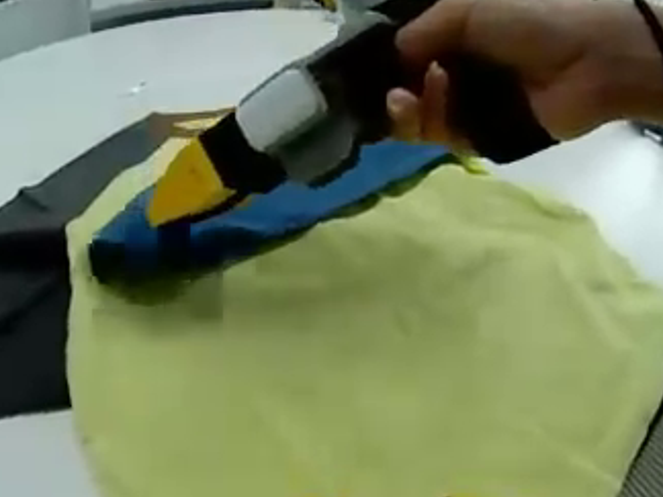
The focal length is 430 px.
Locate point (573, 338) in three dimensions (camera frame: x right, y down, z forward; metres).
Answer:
(0.134, 0.048, 0.210)

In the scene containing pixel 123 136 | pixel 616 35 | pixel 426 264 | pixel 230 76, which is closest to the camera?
pixel 616 35

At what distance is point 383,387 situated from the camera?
0.18 metres

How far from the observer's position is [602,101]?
0.467 feet

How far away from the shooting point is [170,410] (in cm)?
15.6

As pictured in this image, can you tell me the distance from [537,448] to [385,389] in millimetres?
72

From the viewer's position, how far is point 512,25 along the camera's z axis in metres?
0.14

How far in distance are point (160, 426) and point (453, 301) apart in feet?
0.51

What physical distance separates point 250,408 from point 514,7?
187mm

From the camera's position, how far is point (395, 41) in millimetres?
152

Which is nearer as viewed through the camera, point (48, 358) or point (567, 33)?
point (567, 33)

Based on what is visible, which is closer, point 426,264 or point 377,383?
point 377,383

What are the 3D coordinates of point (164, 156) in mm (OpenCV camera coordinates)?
(-132, -74, 320)

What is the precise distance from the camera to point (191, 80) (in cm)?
49.1

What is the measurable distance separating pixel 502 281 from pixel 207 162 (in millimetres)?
175

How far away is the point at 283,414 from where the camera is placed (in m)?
0.16

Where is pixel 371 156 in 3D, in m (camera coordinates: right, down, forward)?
(0.029, -0.072, 0.332)

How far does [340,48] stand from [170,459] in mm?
163

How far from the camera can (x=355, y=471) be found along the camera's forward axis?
145mm

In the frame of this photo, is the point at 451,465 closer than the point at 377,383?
Yes

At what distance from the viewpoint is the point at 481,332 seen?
0.21 metres

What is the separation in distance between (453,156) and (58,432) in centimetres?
33.0

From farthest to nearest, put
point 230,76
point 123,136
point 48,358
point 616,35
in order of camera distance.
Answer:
point 230,76 > point 123,136 > point 48,358 > point 616,35
